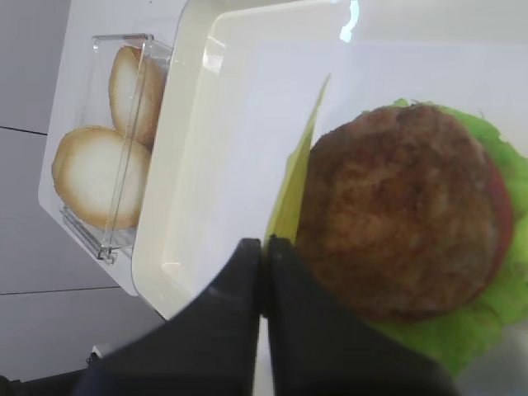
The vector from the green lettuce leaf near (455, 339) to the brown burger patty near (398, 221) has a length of 5.0 cm.
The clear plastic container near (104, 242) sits 34.4 cm from the camera.
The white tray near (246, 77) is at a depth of 30.3 cm.
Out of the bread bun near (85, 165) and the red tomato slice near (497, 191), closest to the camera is the red tomato slice.
